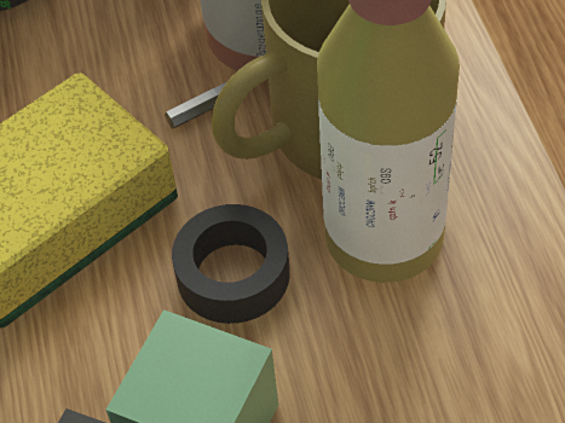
[INFO] the surface at (18,93) distance from the bottle near (386,117): 0.24m
[INFO] the sponge near (39,197) / the surface at (108,196) distance: 0.03m
[INFO] distance the surface at (28,300) to the cube near (199,398): 0.11m
